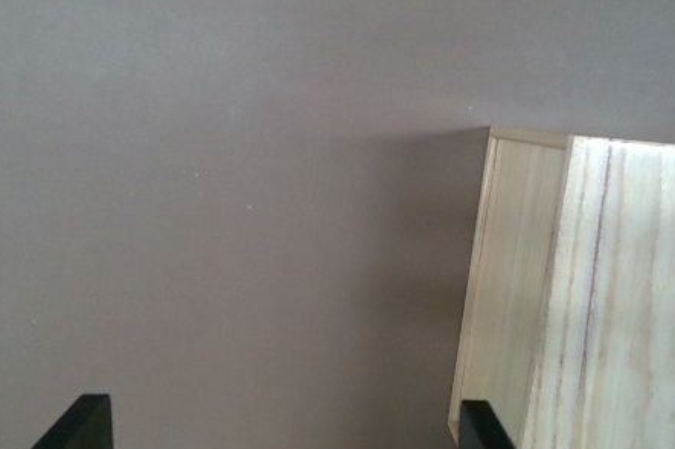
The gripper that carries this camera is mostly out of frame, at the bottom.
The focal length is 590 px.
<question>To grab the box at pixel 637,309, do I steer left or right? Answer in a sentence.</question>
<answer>For alignment with the box at pixel 637,309, the direction of travel is right.</answer>
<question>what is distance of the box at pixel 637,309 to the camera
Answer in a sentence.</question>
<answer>In camera coordinates, the box at pixel 637,309 has a depth of 0.444 m.</answer>
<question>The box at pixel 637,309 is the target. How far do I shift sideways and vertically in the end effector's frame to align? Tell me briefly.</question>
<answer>Move the gripper 0.248 m right and 0.037 m down.</answer>
